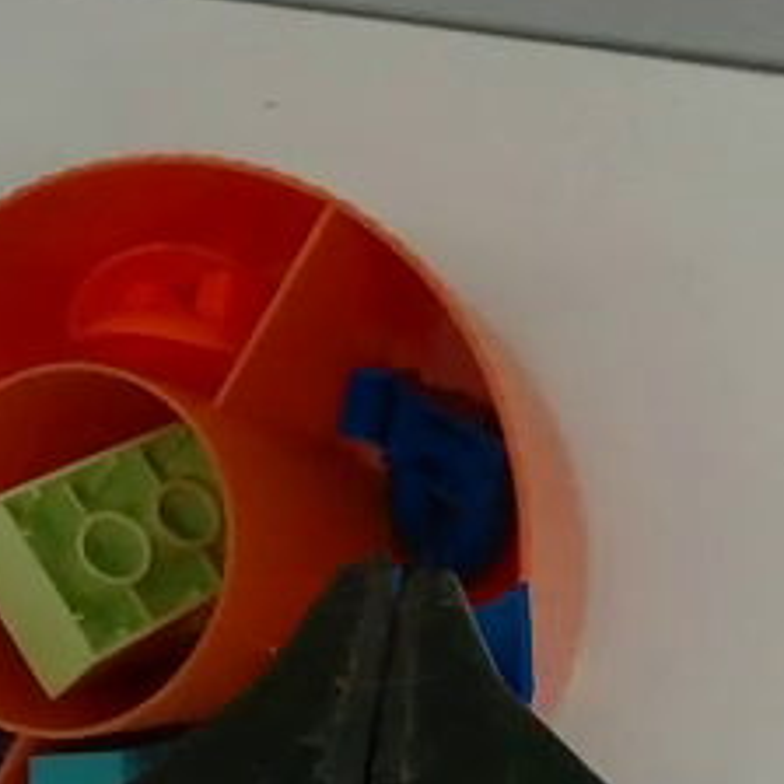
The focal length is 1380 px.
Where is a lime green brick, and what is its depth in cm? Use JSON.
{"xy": [92, 554], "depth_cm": 22.9}
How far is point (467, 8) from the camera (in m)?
0.359
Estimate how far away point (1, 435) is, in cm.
23.6
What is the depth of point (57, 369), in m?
0.228
